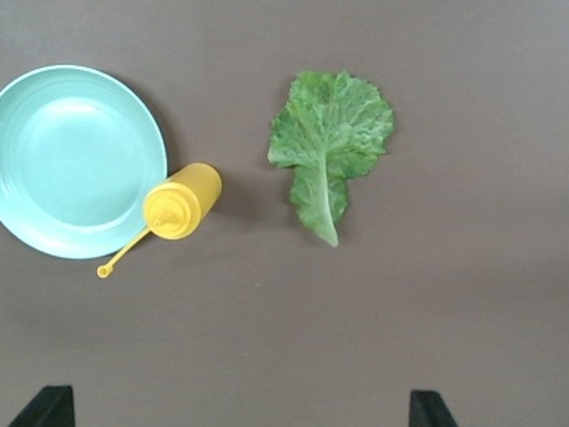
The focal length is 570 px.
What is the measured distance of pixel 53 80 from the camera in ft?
1.877

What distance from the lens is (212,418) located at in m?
0.665

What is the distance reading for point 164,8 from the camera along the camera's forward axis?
0.567m

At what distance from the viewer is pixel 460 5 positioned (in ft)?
1.817

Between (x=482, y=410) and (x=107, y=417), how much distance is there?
430 millimetres

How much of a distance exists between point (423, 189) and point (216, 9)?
0.919 ft

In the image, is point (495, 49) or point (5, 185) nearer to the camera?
point (495, 49)

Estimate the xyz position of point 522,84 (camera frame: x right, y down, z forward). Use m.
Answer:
(0.239, -0.129, 0.568)

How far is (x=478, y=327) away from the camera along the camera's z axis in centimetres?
62.6

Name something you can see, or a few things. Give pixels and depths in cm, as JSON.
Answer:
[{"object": "lettuce leaf", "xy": [330, 141], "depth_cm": 57.0}]

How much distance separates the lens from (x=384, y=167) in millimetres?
594

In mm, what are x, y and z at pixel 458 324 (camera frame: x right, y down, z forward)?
(190, 121, 626)

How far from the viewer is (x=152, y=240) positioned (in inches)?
24.47

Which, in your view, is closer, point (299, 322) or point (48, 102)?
point (48, 102)

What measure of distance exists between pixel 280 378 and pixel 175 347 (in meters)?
0.123

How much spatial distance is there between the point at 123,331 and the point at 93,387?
3.16 inches

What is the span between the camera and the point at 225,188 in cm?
60.6

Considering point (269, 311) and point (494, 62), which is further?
point (269, 311)
